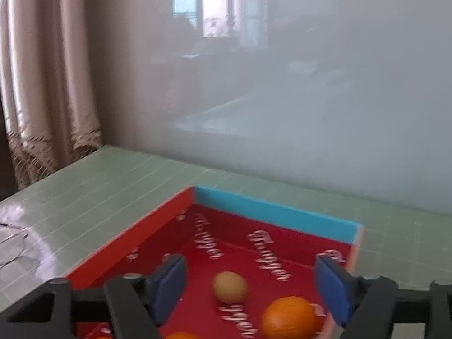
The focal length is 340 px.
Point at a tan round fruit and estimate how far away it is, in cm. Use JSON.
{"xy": [230, 288], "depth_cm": 25.8}
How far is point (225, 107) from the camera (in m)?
0.50
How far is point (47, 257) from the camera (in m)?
0.30
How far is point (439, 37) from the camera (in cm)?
32.4
